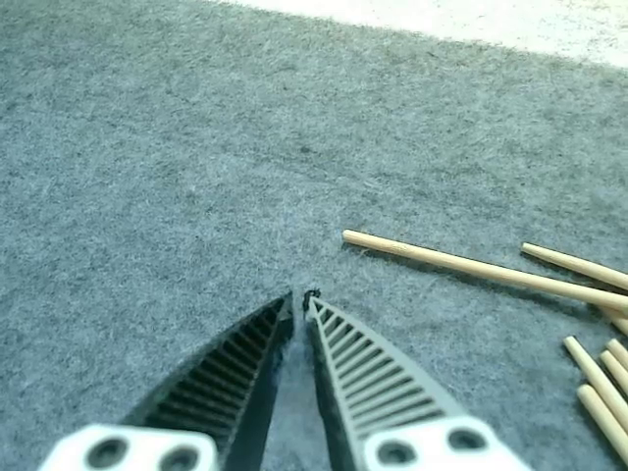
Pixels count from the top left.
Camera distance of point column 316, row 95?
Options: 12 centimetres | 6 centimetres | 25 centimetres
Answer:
25 centimetres
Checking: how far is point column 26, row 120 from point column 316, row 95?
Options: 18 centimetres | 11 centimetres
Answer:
18 centimetres
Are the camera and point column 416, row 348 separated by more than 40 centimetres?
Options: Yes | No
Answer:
No
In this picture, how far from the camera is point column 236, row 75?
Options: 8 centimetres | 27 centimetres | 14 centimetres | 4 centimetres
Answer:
27 centimetres
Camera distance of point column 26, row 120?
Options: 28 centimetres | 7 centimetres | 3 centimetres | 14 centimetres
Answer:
28 centimetres
